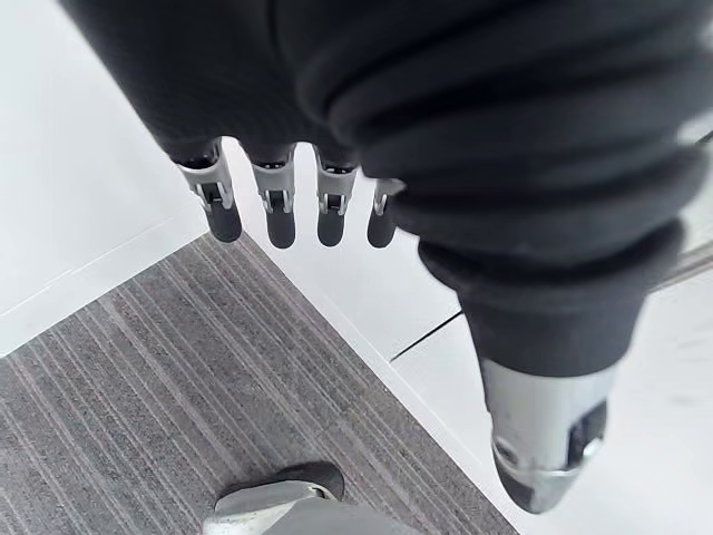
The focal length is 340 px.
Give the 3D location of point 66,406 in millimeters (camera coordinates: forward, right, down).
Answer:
(543, -480, 209)

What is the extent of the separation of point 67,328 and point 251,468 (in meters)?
0.398

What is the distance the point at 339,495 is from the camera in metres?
0.552

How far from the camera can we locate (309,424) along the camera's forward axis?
587 mm

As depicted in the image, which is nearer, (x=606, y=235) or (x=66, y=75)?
(x=606, y=235)

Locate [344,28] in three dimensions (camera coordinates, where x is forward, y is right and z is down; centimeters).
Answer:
(4.7, -0.3, -3.4)

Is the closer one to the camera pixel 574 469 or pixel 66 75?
pixel 574 469

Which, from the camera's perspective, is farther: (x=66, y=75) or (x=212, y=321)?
(x=212, y=321)

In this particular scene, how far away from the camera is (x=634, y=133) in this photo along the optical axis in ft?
0.144

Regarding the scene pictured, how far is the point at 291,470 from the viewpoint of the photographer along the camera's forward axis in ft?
1.836

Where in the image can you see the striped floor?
(167, 368)

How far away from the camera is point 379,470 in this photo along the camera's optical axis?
0.576 meters

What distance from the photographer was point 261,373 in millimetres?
604

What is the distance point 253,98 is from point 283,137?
0.56 inches

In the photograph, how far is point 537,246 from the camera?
2.00 inches

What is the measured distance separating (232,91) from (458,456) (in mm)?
641

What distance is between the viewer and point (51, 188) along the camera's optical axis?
37.4 centimetres

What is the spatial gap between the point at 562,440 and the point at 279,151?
0.407 feet
